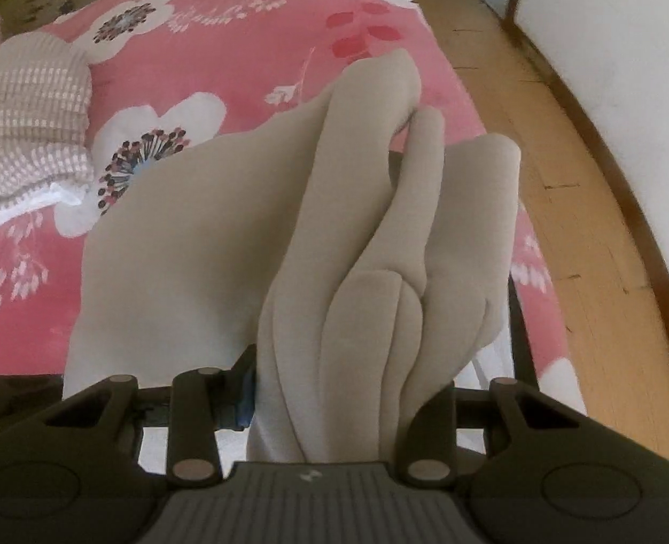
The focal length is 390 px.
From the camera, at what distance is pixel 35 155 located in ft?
1.189

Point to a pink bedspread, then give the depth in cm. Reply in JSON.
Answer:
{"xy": [207, 63], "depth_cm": 48.6}

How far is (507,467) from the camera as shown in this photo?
5.7cm

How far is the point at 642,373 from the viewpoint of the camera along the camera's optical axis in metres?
0.762

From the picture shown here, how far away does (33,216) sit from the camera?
40.1 centimetres

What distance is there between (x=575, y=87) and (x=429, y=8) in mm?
732

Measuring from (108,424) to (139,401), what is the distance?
0.048 ft

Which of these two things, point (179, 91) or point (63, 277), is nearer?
point (63, 277)

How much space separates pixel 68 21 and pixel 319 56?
66.5 cm

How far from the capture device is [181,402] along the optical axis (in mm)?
77

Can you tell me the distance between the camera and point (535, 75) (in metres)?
1.163

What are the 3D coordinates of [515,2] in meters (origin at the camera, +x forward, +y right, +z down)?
(1.156, 0.719, -1.021)

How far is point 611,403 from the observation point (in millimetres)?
746

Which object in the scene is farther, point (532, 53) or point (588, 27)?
point (532, 53)

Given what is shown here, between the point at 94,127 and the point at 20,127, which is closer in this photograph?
the point at 20,127

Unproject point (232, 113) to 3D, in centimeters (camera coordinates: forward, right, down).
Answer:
(43.9, -12.0, -19.0)

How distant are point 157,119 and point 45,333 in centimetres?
29.5

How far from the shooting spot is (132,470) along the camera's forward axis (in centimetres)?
5.2

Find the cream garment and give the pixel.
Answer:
[357, 261]
